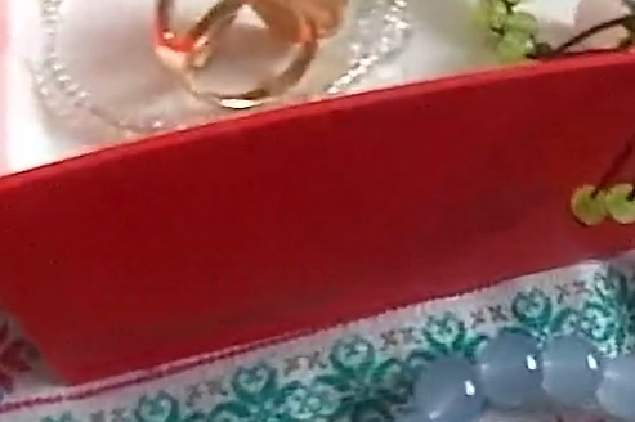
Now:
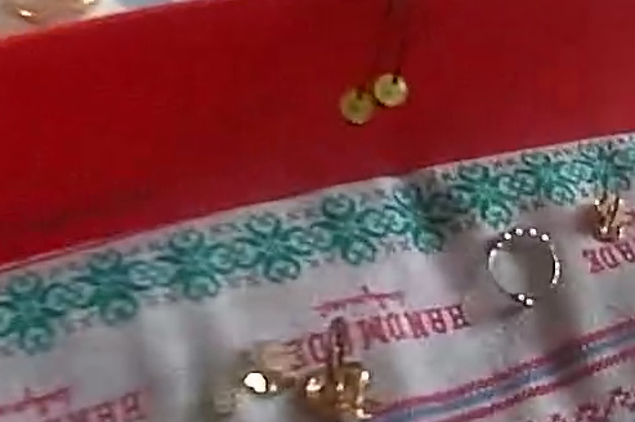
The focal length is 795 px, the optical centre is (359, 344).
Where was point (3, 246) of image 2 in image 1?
[128, 354]
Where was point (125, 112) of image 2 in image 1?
[283, 224]
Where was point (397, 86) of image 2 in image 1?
out of view
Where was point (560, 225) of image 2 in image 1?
out of view
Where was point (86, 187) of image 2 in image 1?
[230, 301]
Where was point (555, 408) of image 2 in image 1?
out of view
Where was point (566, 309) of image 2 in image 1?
out of view
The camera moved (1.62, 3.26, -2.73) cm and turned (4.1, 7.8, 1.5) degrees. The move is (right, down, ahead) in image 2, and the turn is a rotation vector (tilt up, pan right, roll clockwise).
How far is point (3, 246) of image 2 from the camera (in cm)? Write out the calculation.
Same point in image 1: (128, 354)
Lens distortion: too large to triangulate
Depth by eye: about 14.7 cm
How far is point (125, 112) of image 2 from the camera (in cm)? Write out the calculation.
Same point in image 1: (283, 224)
Lens distortion: too large to triangulate
Depth by eye: about 13.1 cm
